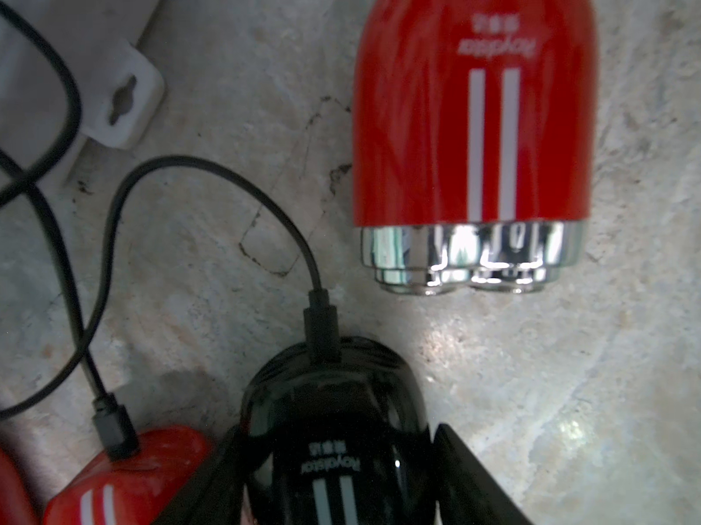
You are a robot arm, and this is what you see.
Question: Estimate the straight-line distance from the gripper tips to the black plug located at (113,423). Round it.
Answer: 7 cm

